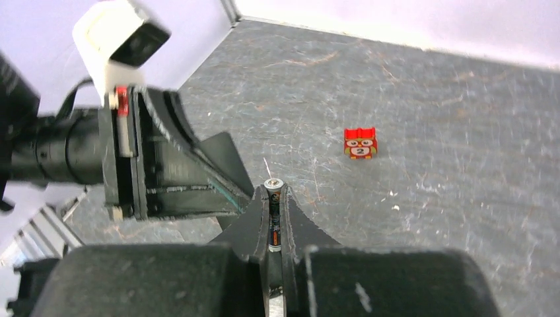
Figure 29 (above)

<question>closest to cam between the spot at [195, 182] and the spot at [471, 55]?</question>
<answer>The spot at [195, 182]</answer>
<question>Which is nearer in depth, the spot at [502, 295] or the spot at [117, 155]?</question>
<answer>The spot at [117, 155]</answer>
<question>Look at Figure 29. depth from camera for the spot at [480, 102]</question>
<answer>50 cm</answer>
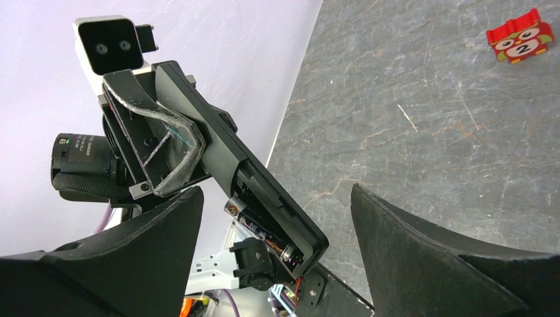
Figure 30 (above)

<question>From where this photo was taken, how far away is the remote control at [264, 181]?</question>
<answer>14 cm</answer>
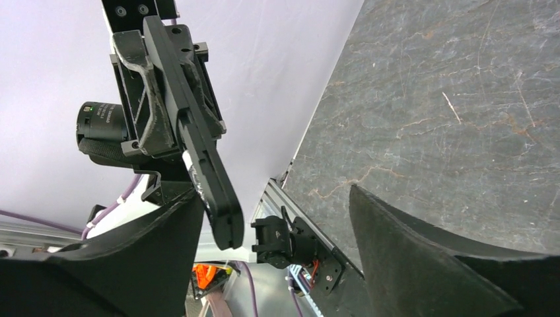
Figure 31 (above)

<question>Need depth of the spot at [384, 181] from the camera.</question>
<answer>51 cm</answer>
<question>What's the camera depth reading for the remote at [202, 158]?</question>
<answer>11 cm</answer>
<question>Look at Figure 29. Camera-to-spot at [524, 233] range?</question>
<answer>38 cm</answer>
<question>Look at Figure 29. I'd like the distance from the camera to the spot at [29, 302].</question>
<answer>37 cm</answer>
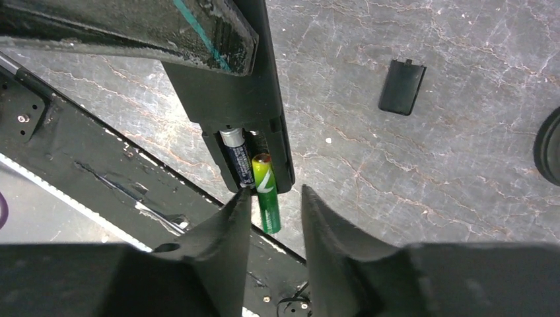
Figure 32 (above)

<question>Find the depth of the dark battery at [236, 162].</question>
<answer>13 cm</answer>
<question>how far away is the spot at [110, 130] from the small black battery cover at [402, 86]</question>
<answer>36 cm</answer>
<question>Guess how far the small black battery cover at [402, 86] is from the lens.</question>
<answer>32 cm</answer>
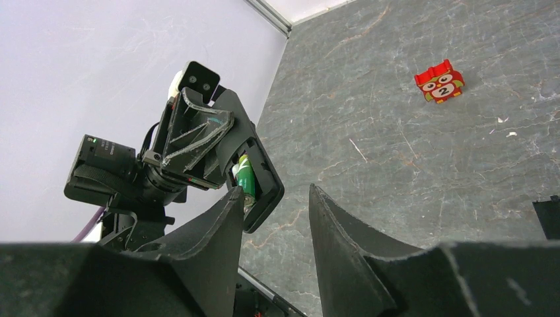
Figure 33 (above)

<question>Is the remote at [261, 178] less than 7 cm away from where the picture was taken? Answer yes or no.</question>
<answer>No</answer>
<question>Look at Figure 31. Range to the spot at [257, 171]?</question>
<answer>86 cm</answer>
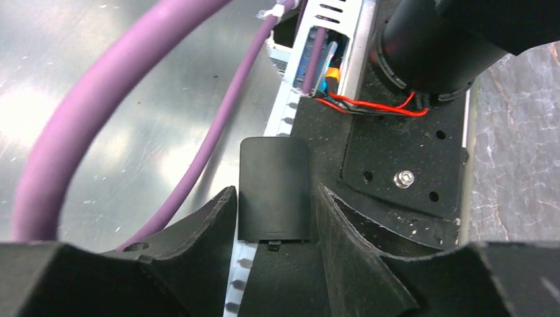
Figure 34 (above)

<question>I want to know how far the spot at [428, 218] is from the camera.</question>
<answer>17 cm</answer>
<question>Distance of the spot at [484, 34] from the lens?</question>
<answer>12 cm</answer>
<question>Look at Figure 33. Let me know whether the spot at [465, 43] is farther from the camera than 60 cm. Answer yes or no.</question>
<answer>No</answer>
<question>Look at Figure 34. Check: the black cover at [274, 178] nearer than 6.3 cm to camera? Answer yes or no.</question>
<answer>No</answer>
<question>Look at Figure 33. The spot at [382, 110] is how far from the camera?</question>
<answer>53 cm</answer>
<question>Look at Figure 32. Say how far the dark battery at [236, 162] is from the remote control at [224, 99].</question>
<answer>4 cm</answer>
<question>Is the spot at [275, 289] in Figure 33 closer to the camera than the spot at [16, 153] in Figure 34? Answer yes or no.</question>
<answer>No</answer>
